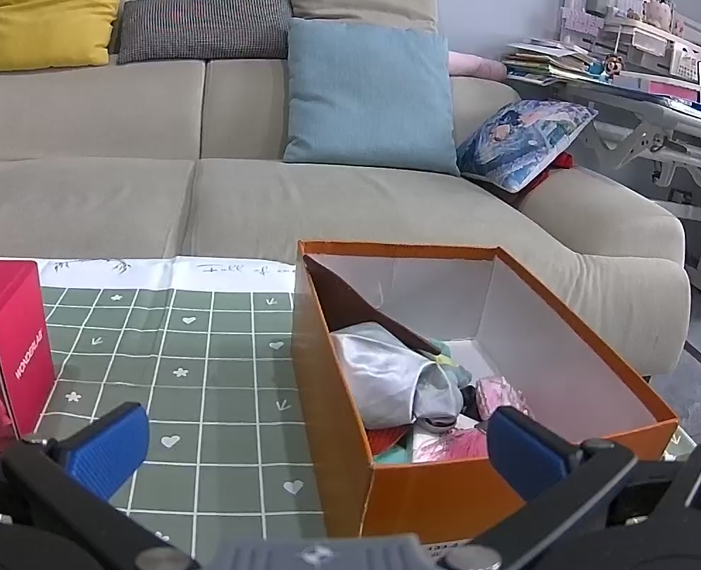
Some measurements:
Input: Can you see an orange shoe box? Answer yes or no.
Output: Yes
